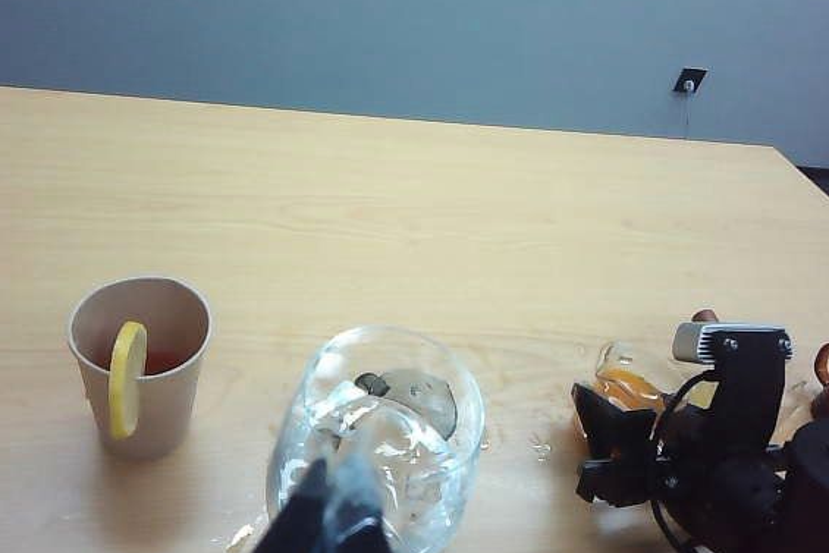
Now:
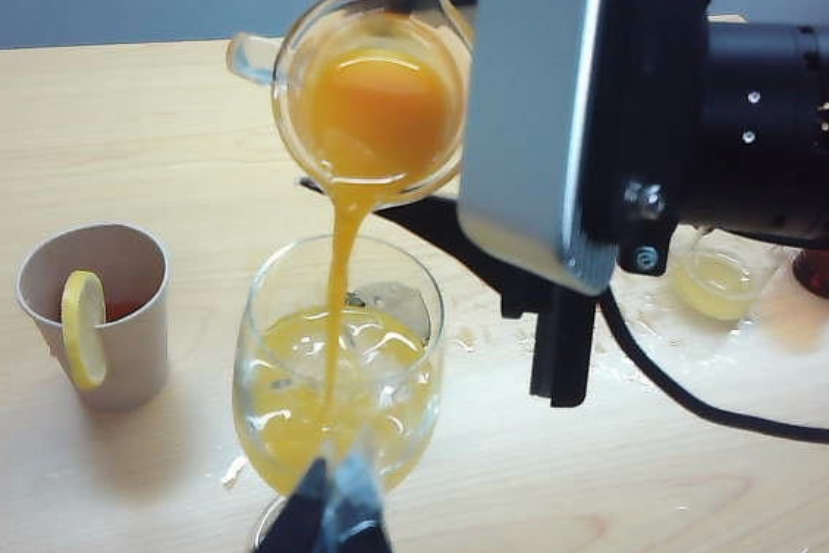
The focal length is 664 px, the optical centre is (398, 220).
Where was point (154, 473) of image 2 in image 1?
[162, 530]
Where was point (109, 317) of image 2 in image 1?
[148, 369]
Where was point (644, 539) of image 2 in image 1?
out of view
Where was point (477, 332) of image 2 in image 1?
[492, 430]
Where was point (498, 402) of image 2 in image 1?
[506, 506]
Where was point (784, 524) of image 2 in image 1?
out of view
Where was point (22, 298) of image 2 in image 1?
[72, 341]
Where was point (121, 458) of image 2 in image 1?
[132, 509]
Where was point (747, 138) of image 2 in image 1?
moved
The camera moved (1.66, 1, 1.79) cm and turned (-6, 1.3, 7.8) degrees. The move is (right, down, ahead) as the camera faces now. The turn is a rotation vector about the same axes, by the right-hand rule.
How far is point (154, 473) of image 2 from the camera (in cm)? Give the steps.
Same point in image 1: (162, 530)
Lens distortion: small
Corrected for the turn = (162, 530) rotated by (6, -1.3, -7.8) degrees = (194, 480)
Shift in x = 194 - 154 = 40 px
Pixels from centre = 194 - 398 = -204 px
Depth = (focal length * move right - pixels from centre * move ahead) / shift = (664 * 1.66 - (-204) * 1.79) / 40 = (1102.24 - (-365.16)) / 40 = 1467.4 / 40 = 36.7 cm
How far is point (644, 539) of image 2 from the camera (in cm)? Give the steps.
Same point in image 1: out of view, so can't triangulate
Estimated depth ~ 37.3 cm
